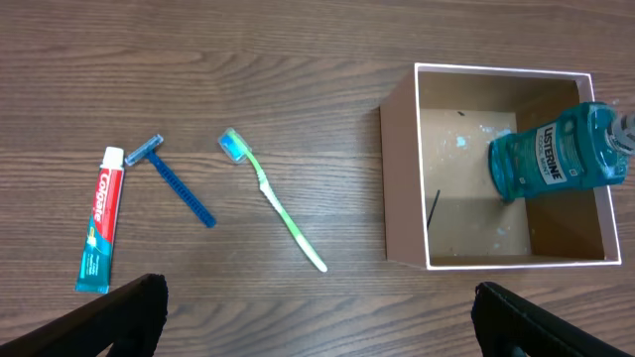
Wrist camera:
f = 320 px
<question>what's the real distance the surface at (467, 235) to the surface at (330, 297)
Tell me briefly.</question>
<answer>~177 mm</answer>
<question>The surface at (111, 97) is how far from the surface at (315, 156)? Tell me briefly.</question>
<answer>Around 236 mm, point to point.</answer>
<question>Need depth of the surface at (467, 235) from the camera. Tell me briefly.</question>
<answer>380 mm or so.</answer>
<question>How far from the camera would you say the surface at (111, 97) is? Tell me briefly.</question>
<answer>356 mm from the camera.</answer>
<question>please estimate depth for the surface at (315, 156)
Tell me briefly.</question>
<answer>374 mm or so.</answer>
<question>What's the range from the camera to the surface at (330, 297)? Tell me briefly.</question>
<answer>Maybe 350 mm.</answer>
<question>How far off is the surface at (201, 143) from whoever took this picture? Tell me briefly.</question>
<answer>Around 360 mm.</answer>
